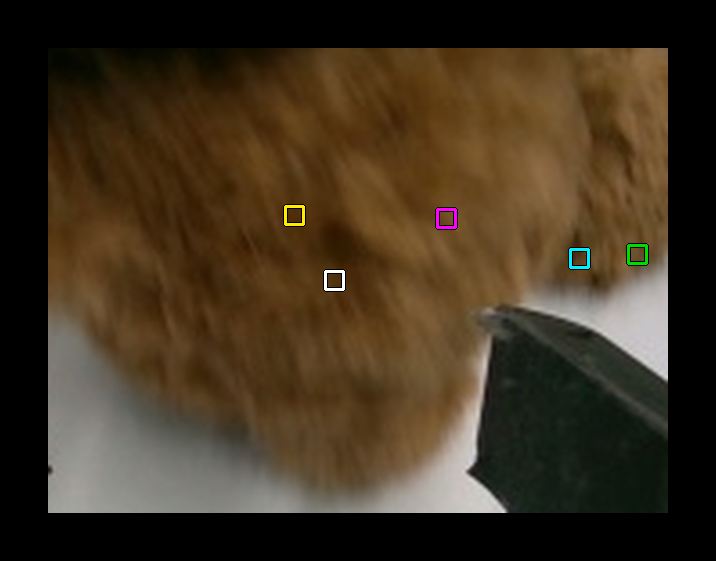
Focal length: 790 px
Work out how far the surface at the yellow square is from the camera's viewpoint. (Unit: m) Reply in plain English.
About 0.133 m from the camera.
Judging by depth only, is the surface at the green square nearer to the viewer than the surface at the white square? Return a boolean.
false
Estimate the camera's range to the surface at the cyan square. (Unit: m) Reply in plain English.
Around 0.236 m.
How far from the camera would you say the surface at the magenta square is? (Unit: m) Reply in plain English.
0.140 m.
